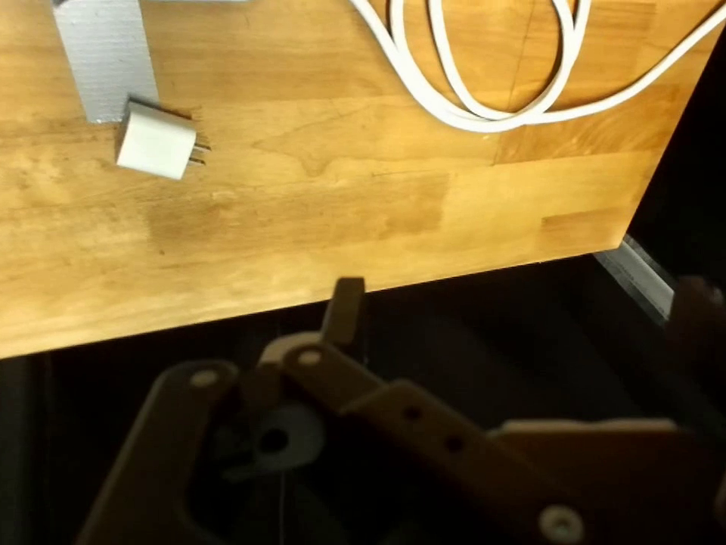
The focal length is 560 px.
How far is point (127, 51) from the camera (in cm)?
36.2
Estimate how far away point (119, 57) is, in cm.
36.2
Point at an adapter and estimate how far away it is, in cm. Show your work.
Pixel: (157, 141)
Endpoints: (152, 174), (167, 111)
Span in pixels = sqrt((167 - 152)**2 + (174 - 111)**2) = 65 px
True span ~ 4.6 cm
Distance = focal length * true span / span in pixels = 560 * 4.6 / 65 = 39.6 cm
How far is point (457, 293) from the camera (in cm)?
69.6
